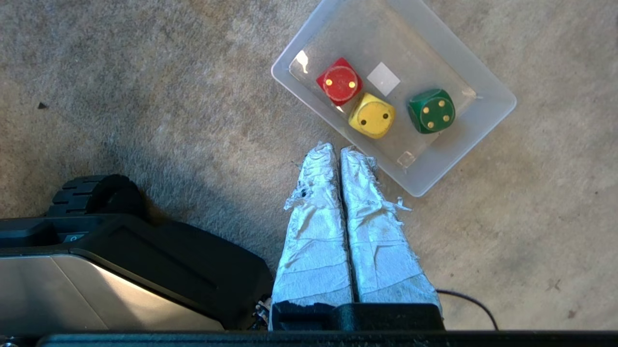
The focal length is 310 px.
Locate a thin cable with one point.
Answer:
[474,300]

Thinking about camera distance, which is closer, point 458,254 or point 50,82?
point 50,82

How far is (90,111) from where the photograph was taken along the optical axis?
0.473 m

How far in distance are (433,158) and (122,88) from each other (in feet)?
1.534

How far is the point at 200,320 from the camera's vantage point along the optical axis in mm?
316

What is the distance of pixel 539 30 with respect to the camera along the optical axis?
42.6 cm

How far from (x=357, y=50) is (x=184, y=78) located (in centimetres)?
25.1

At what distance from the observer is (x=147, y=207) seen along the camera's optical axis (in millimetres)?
525

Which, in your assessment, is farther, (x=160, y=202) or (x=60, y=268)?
(x=160, y=202)

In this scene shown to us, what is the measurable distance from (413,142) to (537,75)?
0.195 meters

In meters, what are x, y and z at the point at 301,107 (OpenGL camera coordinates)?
(-0.014, 0.099, -0.464)

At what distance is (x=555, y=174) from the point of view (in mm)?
502

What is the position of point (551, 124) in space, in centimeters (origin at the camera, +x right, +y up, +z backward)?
(36.6, 7.5, -47.3)

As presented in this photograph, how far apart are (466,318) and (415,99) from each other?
0.445 m

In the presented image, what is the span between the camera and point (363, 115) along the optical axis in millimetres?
413

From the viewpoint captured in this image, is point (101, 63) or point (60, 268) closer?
point (60, 268)

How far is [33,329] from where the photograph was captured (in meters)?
0.307

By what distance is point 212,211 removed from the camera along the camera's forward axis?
52.7 cm
